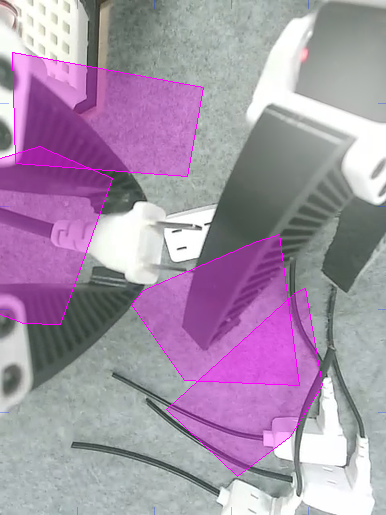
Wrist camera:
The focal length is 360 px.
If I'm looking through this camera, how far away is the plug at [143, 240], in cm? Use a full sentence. In this image, the depth of the plug at [143, 240] is roughly 11.3 centimeters.
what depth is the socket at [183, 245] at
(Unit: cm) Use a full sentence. The socket at [183, 245] has a depth from the camera of 23.9 centimeters.
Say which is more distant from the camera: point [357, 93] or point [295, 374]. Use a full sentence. Between point [295, 374] and point [357, 93], the one that lies farther from the camera is point [295, 374].
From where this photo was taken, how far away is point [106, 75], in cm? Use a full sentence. The estimated depth of point [106, 75] from the camera is 23.5 centimeters.
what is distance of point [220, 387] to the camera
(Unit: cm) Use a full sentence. The range from the camera to point [220, 387] is 28.5 centimeters.
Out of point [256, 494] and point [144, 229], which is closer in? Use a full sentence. Between point [144, 229] and point [256, 494], the nearer to the camera turns out to be point [144, 229].
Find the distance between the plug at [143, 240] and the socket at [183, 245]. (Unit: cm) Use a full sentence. The distance from the plug at [143, 240] to the socket at [183, 245] is 12.6 centimeters.
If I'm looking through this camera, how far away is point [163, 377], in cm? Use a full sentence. Point [163, 377] sits 28.9 centimeters from the camera.
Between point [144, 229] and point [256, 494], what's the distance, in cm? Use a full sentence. The distance of point [144, 229] from point [256, 494] is about 27.9 centimeters.
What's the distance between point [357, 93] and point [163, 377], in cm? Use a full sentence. The vector from point [357, 93] to point [163, 377] has a length of 25.2 centimeters.
